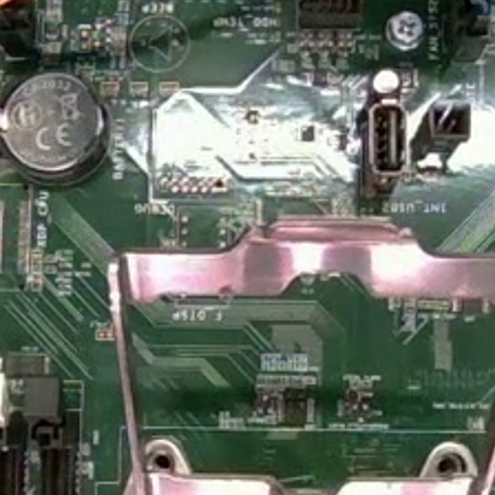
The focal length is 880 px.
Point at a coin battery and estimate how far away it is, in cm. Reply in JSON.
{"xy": [54, 131], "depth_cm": 17.0}
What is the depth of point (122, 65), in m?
0.178
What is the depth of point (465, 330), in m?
0.172
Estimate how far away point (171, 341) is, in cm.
17.2
